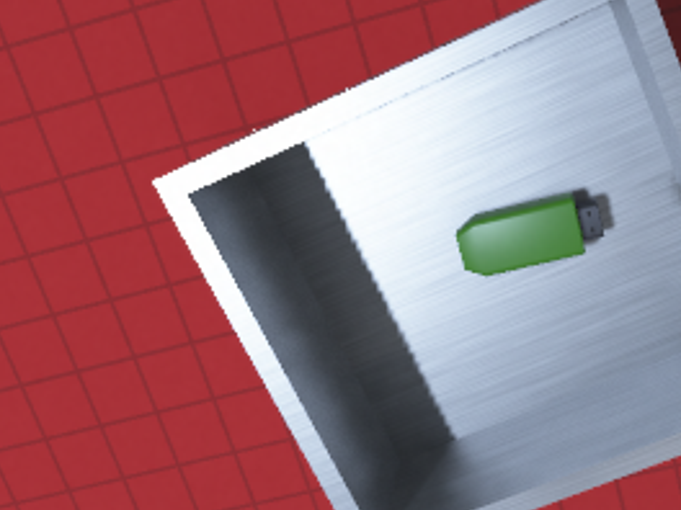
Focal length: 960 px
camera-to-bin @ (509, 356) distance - 0.302 metres
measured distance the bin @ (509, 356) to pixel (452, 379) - 0.020 metres
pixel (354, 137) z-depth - 0.293 metres
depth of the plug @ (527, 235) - 0.279 metres
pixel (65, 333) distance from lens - 0.331 metres
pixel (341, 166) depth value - 0.296 metres
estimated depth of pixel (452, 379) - 0.308 metres
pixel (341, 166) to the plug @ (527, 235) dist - 0.061 metres
